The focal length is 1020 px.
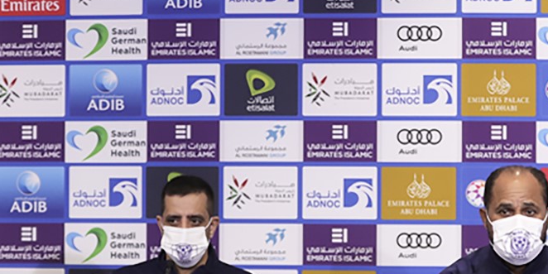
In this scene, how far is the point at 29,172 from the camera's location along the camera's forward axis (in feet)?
13.9

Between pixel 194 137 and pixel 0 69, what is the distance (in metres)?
0.85

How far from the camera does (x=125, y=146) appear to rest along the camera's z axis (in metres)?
4.16

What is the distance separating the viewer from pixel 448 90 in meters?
3.93

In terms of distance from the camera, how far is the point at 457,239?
3.90 metres

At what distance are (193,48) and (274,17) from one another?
345mm

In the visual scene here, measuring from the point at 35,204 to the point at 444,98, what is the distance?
170 centimetres

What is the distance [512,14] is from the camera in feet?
12.9

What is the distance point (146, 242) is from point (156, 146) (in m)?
0.38

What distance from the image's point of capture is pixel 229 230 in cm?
406

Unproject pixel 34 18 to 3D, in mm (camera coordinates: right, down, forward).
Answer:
(-955, -472, 4284)

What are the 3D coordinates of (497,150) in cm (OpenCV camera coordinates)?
(86, 5, 387)

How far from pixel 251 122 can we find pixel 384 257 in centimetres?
75

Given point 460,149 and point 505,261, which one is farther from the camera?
point 460,149

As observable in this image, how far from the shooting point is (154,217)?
13.5 ft

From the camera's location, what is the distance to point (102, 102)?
4187 mm

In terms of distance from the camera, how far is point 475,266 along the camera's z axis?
10.2ft

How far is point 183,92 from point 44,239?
2.69 ft

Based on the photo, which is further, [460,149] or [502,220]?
[460,149]

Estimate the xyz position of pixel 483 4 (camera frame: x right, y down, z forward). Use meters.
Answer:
(0.81, -0.52, 3.94)

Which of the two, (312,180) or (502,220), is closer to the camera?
(502,220)
